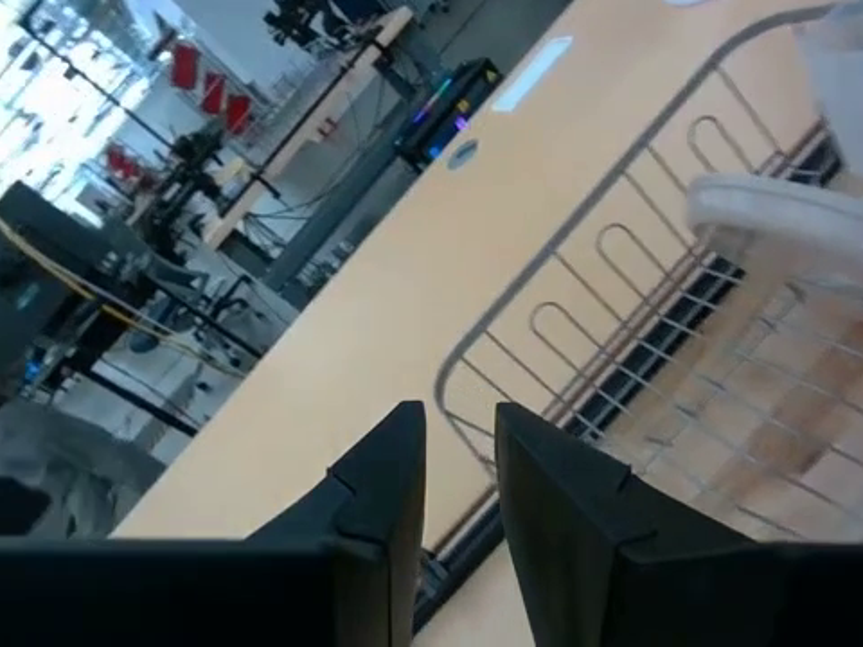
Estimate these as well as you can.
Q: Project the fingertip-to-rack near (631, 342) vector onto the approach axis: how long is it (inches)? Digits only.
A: 14.9
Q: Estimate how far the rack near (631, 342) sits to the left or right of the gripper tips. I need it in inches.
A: right 7.4
